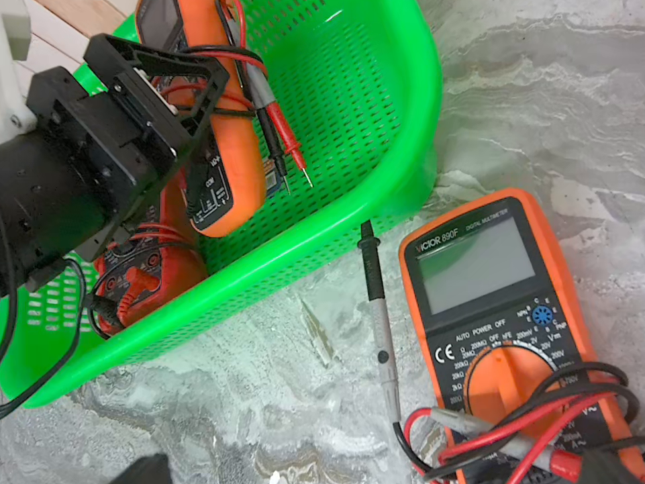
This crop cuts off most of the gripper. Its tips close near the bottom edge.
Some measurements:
(1) Left or right: which way must the jaws travel to line up with the orange multimeter seen at 207,11?
Solution: Left.
(2) Is the red multimeter seen at 150,276 positioned to the left or right of the gripper in this frame?
Solution: Left.
(3) how far forward along the tool axis is the red multimeter seen at 150,276 relative to the finger tips
Solution: About 20.4 cm.
(4) How far forward is the orange multimeter seen at 207,11, measured from the fingertips along where the gripper points?
Solution: About 25.6 cm.
